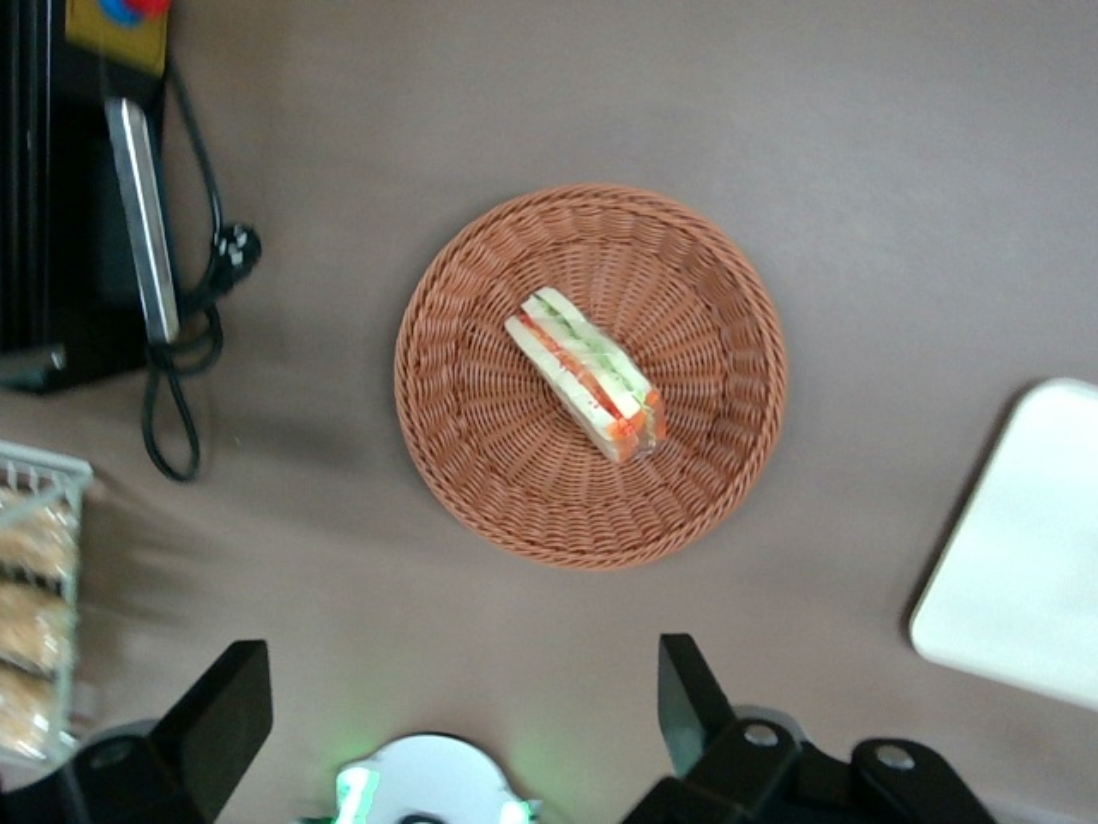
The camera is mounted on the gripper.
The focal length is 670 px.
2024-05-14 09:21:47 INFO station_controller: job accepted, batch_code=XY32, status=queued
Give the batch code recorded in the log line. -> The batch code is XY32.
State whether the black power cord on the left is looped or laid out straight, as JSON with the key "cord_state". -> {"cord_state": "looped"}
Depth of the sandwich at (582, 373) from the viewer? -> The depth is 44.8 cm.
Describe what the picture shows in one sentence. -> Seen from above, a wrapped sandwich lies in a round wicker basket on a greyish-brown surface, with a black appliance and its cord, a rack of wrapped food, a white flat object and black gripper fingers around the edges.
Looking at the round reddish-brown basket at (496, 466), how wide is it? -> About 29.0 cm across.
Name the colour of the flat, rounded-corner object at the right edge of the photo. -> White
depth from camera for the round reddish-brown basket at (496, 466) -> Roughly 55.5 cm.
